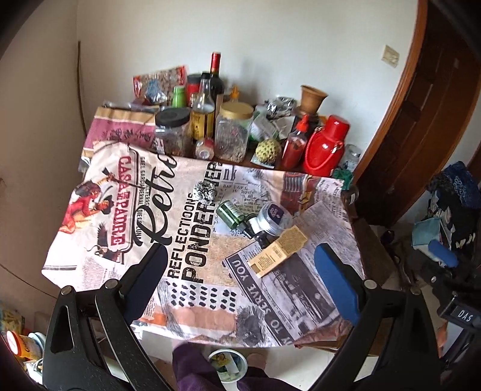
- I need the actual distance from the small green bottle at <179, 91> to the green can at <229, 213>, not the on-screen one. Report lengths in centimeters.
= 45.9
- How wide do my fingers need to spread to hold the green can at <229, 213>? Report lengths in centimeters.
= 4.0
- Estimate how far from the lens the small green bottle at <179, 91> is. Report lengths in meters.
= 0.535
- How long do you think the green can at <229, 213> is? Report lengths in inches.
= 2.2
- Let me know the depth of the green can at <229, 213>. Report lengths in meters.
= 0.369
